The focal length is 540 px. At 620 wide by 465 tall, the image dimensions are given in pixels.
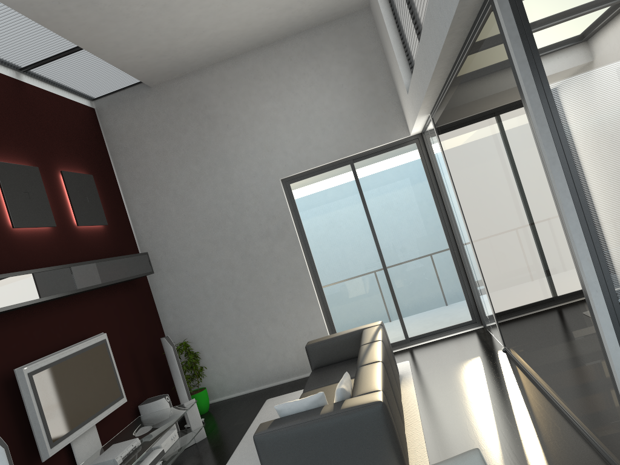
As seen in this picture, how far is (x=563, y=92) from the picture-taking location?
2.56 m

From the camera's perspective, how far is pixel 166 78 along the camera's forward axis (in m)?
7.41

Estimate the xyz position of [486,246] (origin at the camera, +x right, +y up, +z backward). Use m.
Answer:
(1.64, -0.13, -4.99)

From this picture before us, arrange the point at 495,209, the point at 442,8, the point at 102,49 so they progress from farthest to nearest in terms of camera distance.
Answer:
the point at 102,49
the point at 495,209
the point at 442,8

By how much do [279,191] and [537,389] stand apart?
13.6 feet

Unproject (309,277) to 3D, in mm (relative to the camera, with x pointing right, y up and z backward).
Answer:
(-4, -617, -7349)

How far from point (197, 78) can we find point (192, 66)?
233 mm

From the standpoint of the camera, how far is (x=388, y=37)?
611 cm

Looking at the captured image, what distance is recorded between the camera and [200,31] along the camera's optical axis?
629cm

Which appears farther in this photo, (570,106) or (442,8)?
(442,8)

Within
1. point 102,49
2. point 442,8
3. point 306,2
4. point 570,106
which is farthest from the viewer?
point 306,2

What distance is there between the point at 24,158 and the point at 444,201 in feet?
16.5

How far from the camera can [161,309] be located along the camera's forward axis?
7.64 meters

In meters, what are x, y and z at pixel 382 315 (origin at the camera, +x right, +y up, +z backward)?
(0.99, -1.14, -7.33)

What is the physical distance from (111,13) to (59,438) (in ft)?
13.1

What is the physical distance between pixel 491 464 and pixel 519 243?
149 cm

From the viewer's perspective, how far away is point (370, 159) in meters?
7.32

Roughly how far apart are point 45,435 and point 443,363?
4.05 meters

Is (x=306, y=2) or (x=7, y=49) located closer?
(x=7, y=49)

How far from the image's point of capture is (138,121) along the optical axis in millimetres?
7603

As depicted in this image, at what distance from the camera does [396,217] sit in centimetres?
730

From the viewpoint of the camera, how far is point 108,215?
7.12 m

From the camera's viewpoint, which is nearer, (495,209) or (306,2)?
(495,209)
